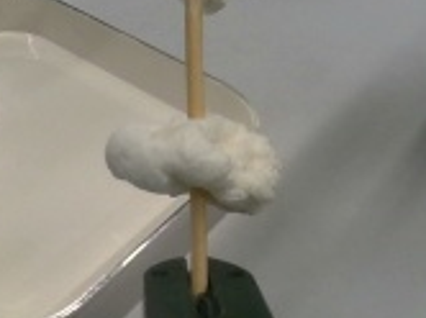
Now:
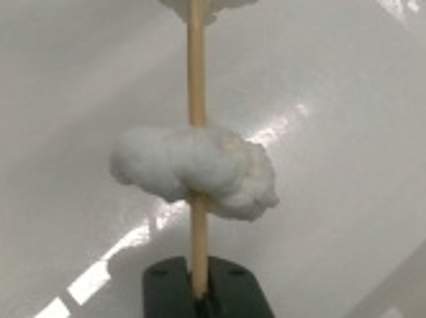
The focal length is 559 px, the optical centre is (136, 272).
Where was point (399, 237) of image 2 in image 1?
[151, 209]
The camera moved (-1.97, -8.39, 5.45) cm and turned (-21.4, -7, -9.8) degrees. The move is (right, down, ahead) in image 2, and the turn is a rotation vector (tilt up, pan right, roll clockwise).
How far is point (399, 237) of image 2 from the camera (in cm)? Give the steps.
In image 1: (151, 209)
Lens distortion: small
Corrected for the turn = (151, 209) rotated by (21.4, 7, 9.8) degrees = (258, -14)
Parallax in y = -14 - 237 = -251 px
Pixels from centre = -14 - 272 = -286 px
Depth = (focal length * move down - pixels from centre * move ahead) / parallax = (559 * (-8.39) - (-286) * 5.45) / (-251) = (-4690.01 - (-1558.7)) / (-251) = -3131.31 / (-251) = 12.5 cm
